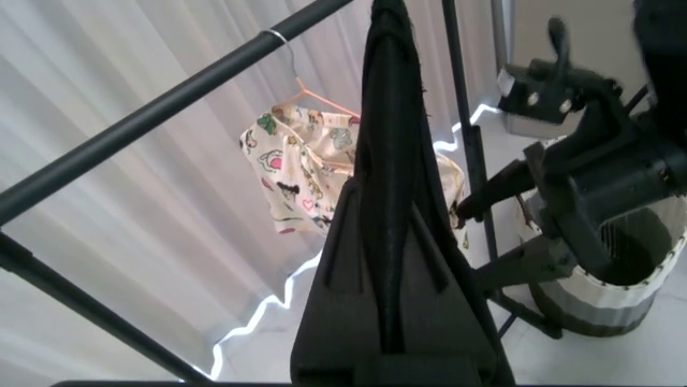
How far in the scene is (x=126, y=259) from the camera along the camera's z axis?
1123 millimetres

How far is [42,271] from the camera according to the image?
356 millimetres

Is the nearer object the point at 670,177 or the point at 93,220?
the point at 670,177

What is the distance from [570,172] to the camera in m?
0.25

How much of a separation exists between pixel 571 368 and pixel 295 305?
1025 mm

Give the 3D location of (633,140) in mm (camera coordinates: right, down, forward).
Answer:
(205, -38, 242)

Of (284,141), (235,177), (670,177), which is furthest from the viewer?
(235,177)

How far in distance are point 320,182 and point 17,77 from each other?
30.14 inches

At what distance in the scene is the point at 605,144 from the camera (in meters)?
0.25

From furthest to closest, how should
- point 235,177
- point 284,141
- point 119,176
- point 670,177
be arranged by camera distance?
point 235,177 → point 119,176 → point 284,141 → point 670,177

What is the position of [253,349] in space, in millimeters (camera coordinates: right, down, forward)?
(-363, 646, 1457)

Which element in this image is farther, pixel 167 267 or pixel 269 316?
pixel 269 316

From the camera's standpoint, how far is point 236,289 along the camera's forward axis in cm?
147.1

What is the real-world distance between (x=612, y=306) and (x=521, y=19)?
4.185ft

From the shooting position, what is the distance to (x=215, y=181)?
1.22 m

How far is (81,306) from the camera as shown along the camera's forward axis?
1.275 feet

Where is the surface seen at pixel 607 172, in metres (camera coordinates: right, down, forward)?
(0.185, -0.016, 0.241)

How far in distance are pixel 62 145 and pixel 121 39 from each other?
1.019 ft

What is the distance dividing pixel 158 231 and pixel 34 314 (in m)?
0.39

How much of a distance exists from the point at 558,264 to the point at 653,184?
0.09 m

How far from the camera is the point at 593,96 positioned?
26.0cm

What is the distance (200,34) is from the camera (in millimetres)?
990

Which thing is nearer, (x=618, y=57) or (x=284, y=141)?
(x=284, y=141)
